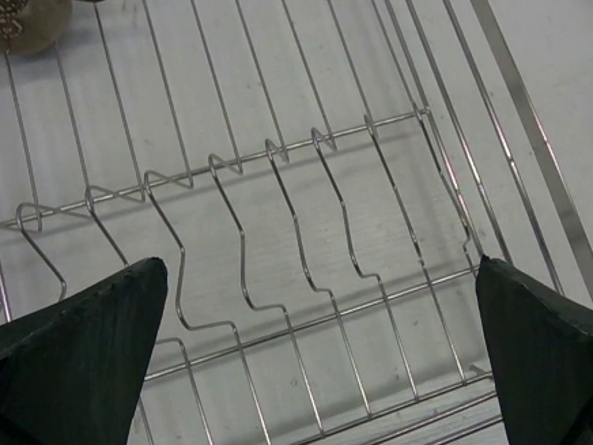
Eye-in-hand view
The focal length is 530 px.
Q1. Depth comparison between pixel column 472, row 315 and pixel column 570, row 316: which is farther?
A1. pixel column 472, row 315

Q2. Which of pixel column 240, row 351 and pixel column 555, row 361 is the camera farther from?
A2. pixel column 240, row 351

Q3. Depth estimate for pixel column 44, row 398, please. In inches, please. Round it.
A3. about 4 inches

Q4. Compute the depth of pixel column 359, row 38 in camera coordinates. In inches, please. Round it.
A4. about 15 inches

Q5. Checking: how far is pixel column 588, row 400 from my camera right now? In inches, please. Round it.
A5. about 3 inches

